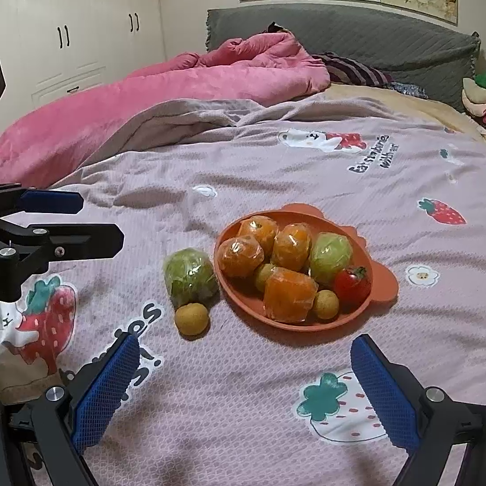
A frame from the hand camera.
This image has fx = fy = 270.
<question>A tool is carried from the red tomato at pixel 352,283 straight over to the small yellow-brown fruit at pixel 189,318. Does it head right or left in the picture?
a: left
b: right</question>
<answer>a: left</answer>
<question>If the image were flipped top to bottom before planning, on which side, right or left, would the red tomato at pixel 352,283 appear?
a: left
b: right</question>
<answer>b: right</answer>
